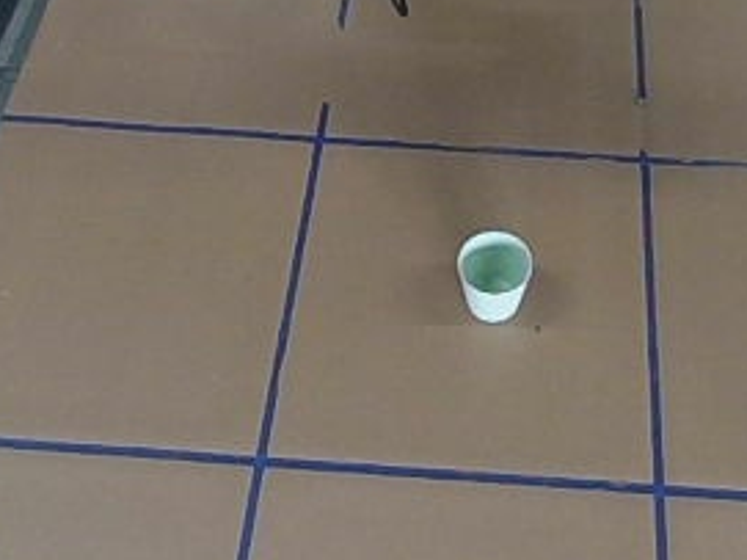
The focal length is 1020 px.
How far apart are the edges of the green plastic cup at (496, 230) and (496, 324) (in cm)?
10.2
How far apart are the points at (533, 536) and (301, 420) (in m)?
0.260
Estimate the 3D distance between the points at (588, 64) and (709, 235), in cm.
28.4
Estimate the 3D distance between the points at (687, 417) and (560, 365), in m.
0.140
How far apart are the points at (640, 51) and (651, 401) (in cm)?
48.9
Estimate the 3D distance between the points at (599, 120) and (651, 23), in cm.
18.5
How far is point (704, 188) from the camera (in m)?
1.216
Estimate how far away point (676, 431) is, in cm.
103.9
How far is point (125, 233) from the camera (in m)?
1.171
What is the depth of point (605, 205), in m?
1.197
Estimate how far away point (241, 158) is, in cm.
123.0
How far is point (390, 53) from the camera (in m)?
1.333
